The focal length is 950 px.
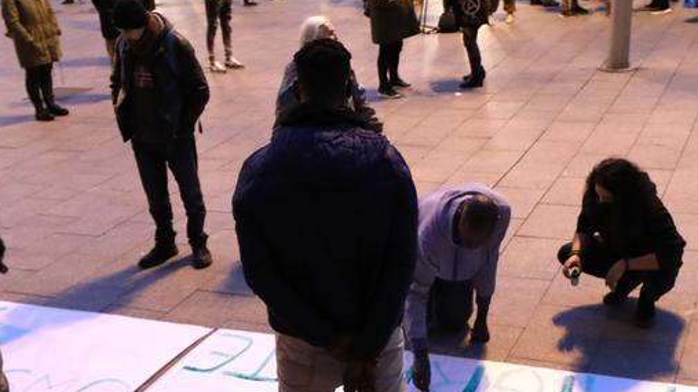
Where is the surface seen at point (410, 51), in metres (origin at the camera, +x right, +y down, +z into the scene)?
(0.87, -1.99, 13.32)

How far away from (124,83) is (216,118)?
153 inches

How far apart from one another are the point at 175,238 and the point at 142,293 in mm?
768

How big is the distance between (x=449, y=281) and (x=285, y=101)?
131cm

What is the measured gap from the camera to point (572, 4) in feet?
49.0

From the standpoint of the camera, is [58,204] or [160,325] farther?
[58,204]

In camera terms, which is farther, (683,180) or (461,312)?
(683,180)

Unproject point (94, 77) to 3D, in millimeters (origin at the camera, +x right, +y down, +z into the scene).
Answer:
(-3351, -1546, 12853)

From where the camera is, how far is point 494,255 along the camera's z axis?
4.85 m

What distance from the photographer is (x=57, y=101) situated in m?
11.7

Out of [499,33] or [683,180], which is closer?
[683,180]

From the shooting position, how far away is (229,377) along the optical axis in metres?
5.08

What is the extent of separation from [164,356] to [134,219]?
2.40 meters

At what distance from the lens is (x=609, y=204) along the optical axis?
5054 millimetres

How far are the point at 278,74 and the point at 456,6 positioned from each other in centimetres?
252

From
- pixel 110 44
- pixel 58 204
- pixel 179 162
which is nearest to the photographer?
pixel 179 162

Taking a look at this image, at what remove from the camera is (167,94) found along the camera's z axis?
20.4ft

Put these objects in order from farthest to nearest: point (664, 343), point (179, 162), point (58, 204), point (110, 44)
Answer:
point (110, 44), point (58, 204), point (179, 162), point (664, 343)

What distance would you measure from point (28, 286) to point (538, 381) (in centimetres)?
356

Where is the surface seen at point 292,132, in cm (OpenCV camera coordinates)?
(-17, -19, 288)

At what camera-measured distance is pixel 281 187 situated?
284 cm

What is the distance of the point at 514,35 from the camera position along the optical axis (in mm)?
13753

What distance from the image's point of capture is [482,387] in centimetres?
479
